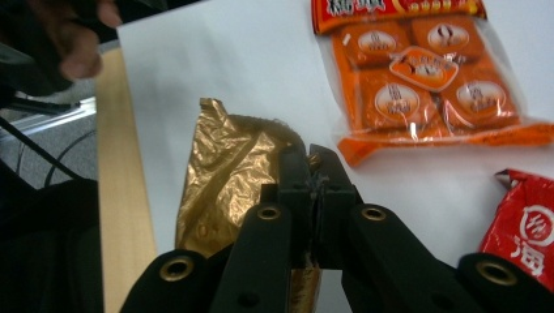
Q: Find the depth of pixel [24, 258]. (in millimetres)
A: Maybe 271 mm.
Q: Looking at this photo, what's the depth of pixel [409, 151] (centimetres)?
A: It's 23.8 cm away.
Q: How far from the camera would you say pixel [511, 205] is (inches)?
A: The camera is 7.1 in from pixel [511, 205].
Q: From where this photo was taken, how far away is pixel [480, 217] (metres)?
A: It's 0.206 m away.
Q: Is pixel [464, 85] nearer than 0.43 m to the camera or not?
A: Yes
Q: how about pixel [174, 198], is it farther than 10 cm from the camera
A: Yes
